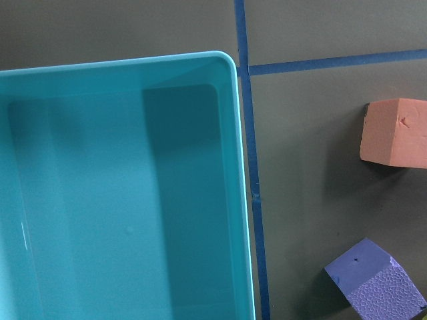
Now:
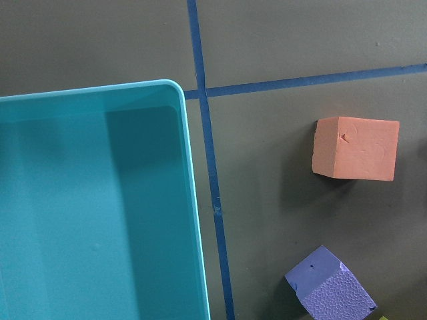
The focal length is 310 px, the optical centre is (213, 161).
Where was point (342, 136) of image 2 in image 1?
[402, 120]
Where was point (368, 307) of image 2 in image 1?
[418, 306]
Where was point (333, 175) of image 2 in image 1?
[390, 163]
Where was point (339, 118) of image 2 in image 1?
[400, 100]
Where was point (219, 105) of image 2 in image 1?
[262, 84]
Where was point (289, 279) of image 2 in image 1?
[330, 271]
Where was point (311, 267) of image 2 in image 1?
[356, 260]
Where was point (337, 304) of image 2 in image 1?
[386, 301]
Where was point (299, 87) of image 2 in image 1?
[350, 66]
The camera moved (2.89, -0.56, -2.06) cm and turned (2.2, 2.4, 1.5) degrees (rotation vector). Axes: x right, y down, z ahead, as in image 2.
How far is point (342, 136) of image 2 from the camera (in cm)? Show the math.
Same point in image 1: (402, 120)
Lens distortion: small
With the camera's turn undone = (402, 120) rotated by (-2.2, -2.4, -1.5) degrees = (383, 128)
Shift in x = 383 - 342 = 41 px
Pixels from centre = 383 - 213 = 170 px
Depth = (focal length * move right - pixels from centre * move ahead) / shift = (310 * 2.89 - 170 * (-2.06)) / 41 = (895.9 - (-350.2)) / 41 = 1246.1 / 41 = 30.4 cm
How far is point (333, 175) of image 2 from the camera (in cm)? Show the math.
Same point in image 1: (390, 163)
Lens distortion: small
With the camera's turn undone = (390, 163) rotated by (-2.2, -2.4, -1.5) degrees = (373, 170)
Shift in x = 373 - 333 = 40 px
Pixels from centre = 373 - 213 = 160 px
Depth = (focal length * move right - pixels from centre * move ahead) / shift = (310 * 2.89 - 160 * (-2.06)) / 40 = (895.9 - (-329.6)) / 40 = 1225.5 / 40 = 30.6 cm
